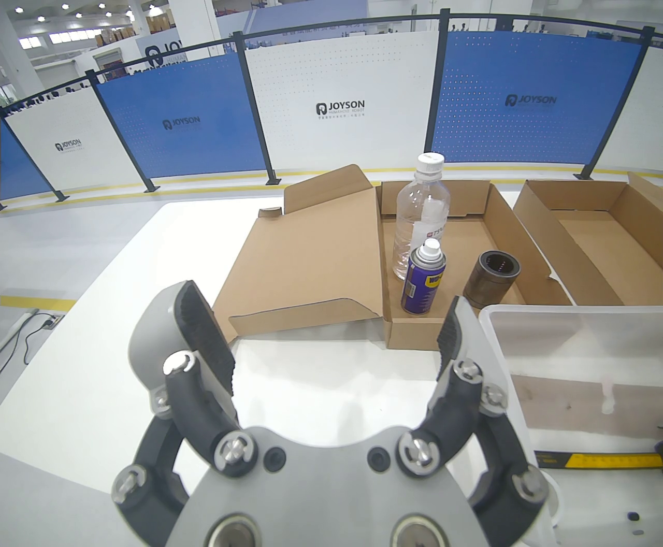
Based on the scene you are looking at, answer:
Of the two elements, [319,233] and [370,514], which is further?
[319,233]

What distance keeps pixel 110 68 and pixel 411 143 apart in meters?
2.830

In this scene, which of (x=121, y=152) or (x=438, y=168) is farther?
(x=121, y=152)

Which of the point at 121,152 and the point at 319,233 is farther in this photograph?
the point at 121,152

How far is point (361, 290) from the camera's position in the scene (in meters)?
0.319

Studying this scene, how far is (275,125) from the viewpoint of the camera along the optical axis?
7.209 feet

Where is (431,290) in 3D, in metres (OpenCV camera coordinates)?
(0.133, 0.009, 0.316)

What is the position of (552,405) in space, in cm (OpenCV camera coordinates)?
(25.2, 13.5, 25.9)

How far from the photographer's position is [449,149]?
215.6 cm

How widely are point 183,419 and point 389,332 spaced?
0.851ft

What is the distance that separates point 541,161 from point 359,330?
2.823 metres

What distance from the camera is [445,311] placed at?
14.04 inches

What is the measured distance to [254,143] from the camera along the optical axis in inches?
92.24

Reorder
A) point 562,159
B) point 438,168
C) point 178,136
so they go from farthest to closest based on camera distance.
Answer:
point 178,136 > point 562,159 > point 438,168

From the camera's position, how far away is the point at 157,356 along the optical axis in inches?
3.48

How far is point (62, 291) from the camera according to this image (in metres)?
1.730

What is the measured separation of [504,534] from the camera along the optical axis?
53mm

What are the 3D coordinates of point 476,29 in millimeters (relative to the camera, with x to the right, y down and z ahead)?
(1066, -1812, 1596)

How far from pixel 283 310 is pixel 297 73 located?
7.683 ft

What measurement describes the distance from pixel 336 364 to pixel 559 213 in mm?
546

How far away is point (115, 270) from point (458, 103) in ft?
8.106

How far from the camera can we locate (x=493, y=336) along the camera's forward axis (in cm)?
22.0

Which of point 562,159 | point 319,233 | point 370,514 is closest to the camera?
point 370,514
